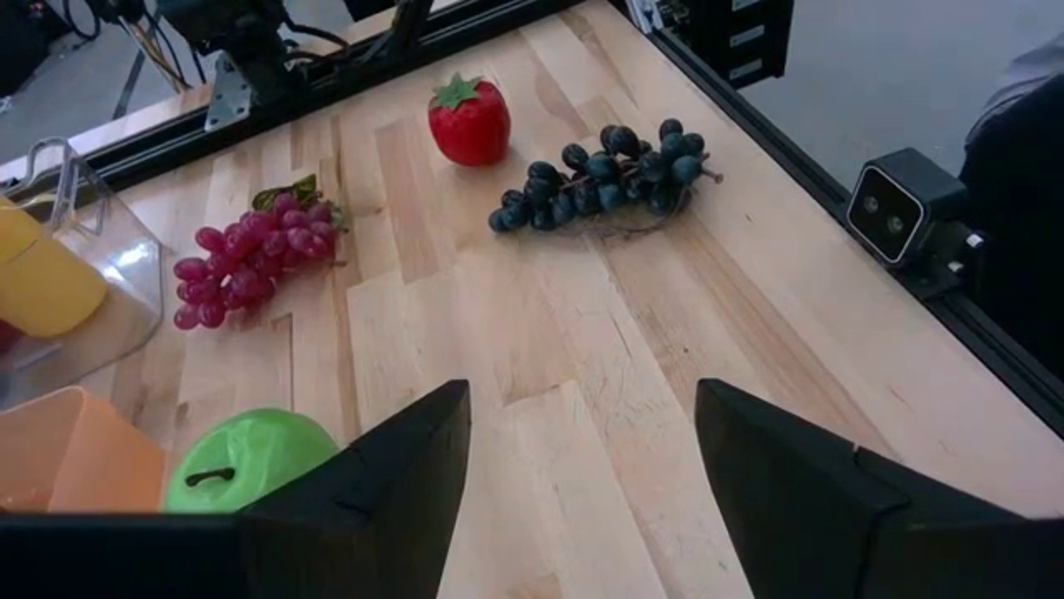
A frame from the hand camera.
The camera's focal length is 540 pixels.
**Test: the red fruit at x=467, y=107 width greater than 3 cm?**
yes

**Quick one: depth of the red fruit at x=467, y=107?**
I'd say 40.5 cm.

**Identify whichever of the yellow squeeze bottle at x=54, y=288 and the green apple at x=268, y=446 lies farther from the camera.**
I'd go with the yellow squeeze bottle.

